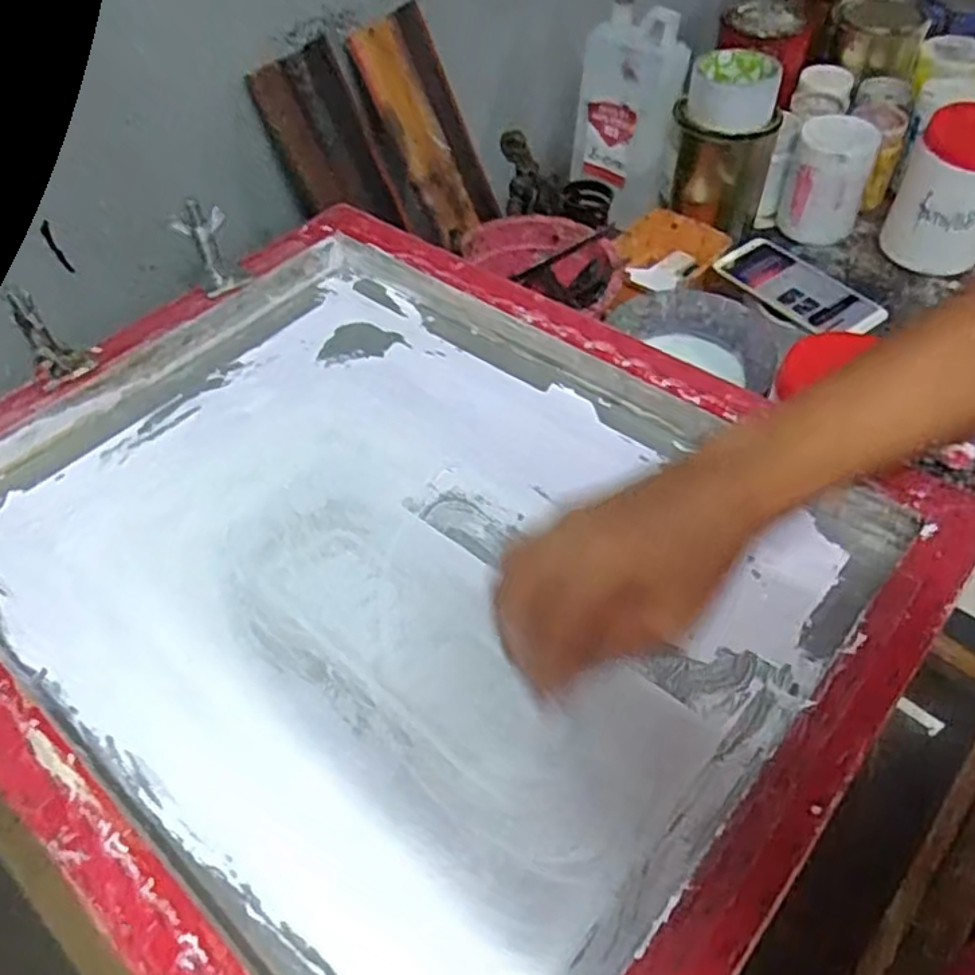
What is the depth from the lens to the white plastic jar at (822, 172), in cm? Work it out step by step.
Opposite edges: (847, 114), (807, 245)
Actual size parallel to the image plane ≈ 15.0 cm
Size in the image = √((847 − 807)² + (245 − 114)²) = 137 px
Focal length ≈ 800 px
Depth = focal length × actual size / size in the image = 800 × 15.0 / 137 = 87.6 cm
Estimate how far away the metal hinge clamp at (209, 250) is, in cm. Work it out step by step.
Opposite edges: (185, 200), (234, 289)
Actual size parallel to the image plane ≈ 7.2 cm
Size in the image = √((234 − 185)² + (289 − 200)²) = 102 px
Depth = focal length × actual size / size in the image = 800 × 7.2 / 102 = 56.5 cm
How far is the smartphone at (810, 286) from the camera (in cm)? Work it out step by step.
Opposite edges: (730, 250), (868, 333)
Actual size parallel to the image plane ≈ 15.7 cm
Size in the image = √((868 − 730)² + (333 − 250)²) = 161 px
Depth = focal length × actual size / size in the image = 800 × 15.7 / 161 = 78.0 cm
